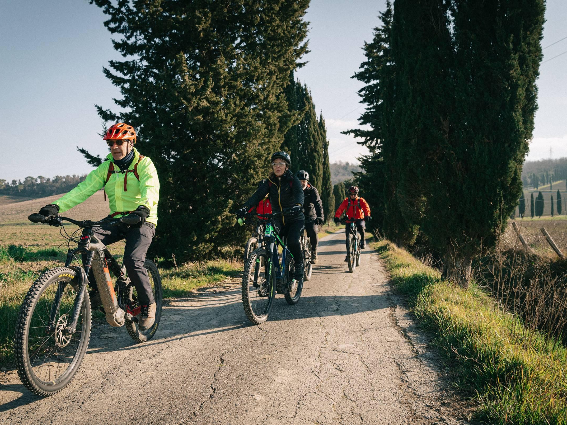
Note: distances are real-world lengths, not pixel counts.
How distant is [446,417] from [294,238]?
11.1 feet

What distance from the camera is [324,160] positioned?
3721cm

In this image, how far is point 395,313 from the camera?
16.9ft

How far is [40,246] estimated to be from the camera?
2047 cm

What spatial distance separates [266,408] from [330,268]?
7777mm

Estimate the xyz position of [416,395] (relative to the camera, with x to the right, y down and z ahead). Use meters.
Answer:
(1.02, 1.40, 2.77)

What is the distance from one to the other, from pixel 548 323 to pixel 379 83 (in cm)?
1631

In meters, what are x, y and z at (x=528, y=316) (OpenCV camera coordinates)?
(3.37, 1.44, 5.07)

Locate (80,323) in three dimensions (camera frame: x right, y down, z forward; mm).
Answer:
(-1899, 1039, 3259)

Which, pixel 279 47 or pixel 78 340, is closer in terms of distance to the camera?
pixel 78 340

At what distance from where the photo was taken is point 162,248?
31.0 feet

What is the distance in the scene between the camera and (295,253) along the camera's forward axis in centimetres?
562

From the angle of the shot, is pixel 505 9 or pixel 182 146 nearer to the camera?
pixel 505 9

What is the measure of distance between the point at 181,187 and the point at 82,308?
21.7 ft

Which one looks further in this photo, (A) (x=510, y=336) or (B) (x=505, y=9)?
(B) (x=505, y=9)

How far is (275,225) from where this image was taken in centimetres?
542

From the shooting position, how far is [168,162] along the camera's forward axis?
9440 millimetres

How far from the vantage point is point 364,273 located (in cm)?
901

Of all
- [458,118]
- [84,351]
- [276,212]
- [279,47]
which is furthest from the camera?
[279,47]

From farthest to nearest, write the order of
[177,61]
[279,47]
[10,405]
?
1. [279,47]
2. [177,61]
3. [10,405]

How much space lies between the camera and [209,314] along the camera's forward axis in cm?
515

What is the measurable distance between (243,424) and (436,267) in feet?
38.7

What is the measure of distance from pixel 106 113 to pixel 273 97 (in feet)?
15.3
